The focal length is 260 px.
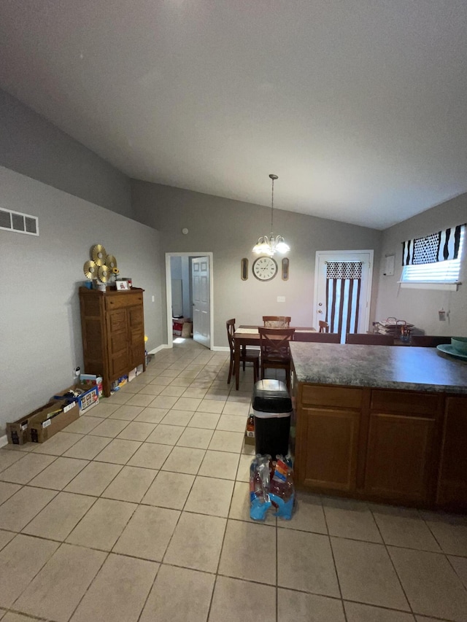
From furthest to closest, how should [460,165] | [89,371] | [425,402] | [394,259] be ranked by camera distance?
[394,259] → [89,371] → [460,165] → [425,402]

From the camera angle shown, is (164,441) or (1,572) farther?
(164,441)

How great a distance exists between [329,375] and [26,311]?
2.81 metres

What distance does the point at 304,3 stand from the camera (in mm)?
1161

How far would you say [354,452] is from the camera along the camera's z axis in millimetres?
1678

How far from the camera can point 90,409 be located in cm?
302

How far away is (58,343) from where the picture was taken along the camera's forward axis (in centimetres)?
299

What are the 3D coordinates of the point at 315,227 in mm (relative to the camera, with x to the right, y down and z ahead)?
(1527, -1548, 4906)

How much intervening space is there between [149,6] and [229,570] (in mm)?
2973

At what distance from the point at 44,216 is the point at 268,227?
3523mm

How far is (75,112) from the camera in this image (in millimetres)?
2885

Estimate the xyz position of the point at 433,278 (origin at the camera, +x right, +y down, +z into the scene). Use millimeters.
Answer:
(2341, -377, 3094)

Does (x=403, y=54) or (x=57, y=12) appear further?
(x=57, y=12)

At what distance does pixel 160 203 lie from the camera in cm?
525

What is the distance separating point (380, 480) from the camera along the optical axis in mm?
1681

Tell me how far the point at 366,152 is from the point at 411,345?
6.71 feet

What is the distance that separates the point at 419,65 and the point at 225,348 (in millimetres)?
4724

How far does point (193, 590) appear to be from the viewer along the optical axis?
4.17ft

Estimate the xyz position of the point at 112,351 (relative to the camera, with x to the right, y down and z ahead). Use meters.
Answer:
(-1.57, 0.52, 3.43)

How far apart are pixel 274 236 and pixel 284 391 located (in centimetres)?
353

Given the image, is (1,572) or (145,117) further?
(145,117)

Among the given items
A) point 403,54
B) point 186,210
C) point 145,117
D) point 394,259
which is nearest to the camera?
point 403,54

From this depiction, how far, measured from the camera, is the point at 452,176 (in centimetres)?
233
